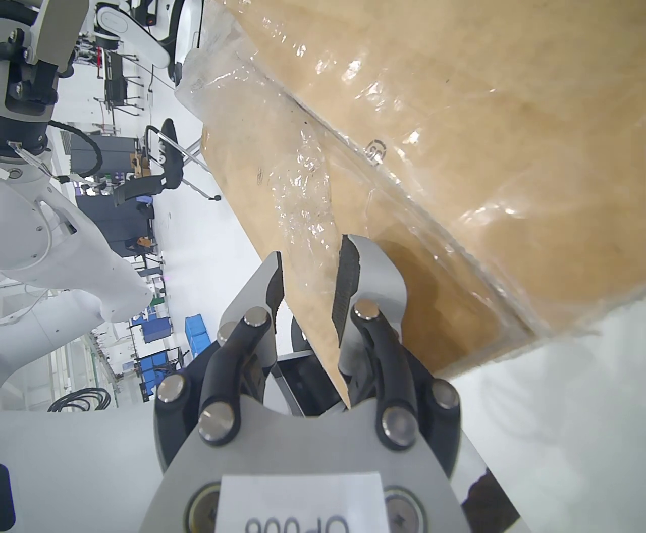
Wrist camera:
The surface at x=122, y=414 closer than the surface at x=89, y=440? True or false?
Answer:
false
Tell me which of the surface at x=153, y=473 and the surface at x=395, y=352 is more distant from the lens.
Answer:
surface at x=153, y=473
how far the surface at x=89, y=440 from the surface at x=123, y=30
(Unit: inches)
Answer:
83.4
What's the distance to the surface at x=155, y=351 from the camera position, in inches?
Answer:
208.4
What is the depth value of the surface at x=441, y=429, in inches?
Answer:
2.4
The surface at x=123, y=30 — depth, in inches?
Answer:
52.0
